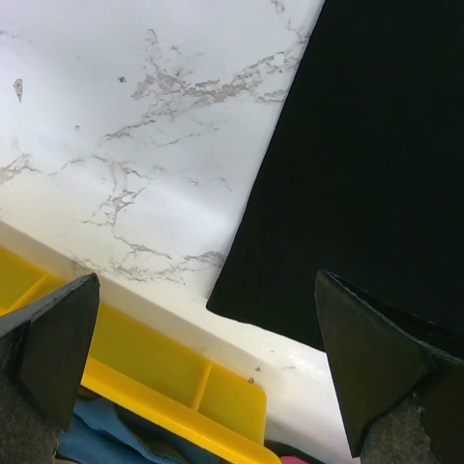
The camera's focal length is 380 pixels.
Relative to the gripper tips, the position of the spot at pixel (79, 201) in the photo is higher.
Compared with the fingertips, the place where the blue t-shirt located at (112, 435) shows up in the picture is lower.
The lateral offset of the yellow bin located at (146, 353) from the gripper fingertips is 4 cm to the left.
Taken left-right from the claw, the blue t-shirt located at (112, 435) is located 5 cm to the left.
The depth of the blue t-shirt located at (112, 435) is 22 cm.
